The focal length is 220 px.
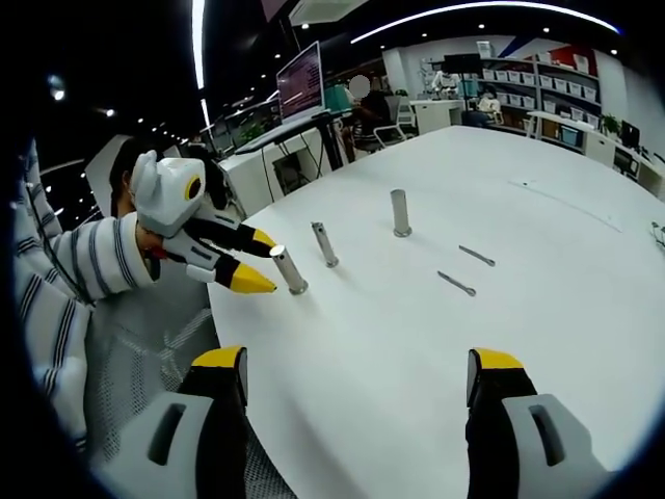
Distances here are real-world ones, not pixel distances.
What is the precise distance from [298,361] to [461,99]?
4160mm

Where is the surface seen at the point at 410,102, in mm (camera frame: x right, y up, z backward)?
(1024, 2466, -2842)

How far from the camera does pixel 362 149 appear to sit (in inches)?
81.90

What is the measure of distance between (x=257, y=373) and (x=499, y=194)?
461mm

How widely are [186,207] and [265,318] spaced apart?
6.27 inches

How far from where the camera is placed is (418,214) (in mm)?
337

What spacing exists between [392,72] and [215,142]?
459.2 cm

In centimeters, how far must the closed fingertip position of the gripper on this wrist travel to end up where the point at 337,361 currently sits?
7.5

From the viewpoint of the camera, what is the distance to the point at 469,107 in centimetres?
271.9

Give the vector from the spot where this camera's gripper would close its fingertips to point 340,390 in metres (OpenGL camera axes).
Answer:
(-0.010, -0.055, -0.040)

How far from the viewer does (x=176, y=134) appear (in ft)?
10.932

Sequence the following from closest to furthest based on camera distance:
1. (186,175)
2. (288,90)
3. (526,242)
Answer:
(186,175)
(526,242)
(288,90)

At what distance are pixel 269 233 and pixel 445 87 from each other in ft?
14.940

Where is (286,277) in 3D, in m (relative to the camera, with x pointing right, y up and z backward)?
(-0.073, -0.026, -0.255)

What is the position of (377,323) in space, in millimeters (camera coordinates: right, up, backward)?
(30, -68, -210)

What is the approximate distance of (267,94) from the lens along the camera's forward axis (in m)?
3.798

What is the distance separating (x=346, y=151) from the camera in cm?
219.7

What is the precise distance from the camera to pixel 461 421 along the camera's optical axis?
11.5 centimetres

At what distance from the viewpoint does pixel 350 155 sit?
227.2cm

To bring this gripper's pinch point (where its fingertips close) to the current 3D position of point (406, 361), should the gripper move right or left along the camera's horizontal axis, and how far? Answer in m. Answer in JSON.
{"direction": "right", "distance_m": 0.048}

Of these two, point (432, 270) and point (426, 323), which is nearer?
point (426, 323)

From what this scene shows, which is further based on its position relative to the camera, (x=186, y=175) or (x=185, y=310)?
(x=185, y=310)

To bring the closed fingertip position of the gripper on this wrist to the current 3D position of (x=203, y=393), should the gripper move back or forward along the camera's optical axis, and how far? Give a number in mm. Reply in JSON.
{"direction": "back", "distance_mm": 43}

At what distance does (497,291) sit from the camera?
7.61 inches

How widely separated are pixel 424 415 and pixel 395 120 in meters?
2.445

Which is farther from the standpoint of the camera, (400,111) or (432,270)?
(400,111)

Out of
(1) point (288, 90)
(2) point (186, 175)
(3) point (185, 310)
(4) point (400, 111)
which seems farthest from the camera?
(4) point (400, 111)
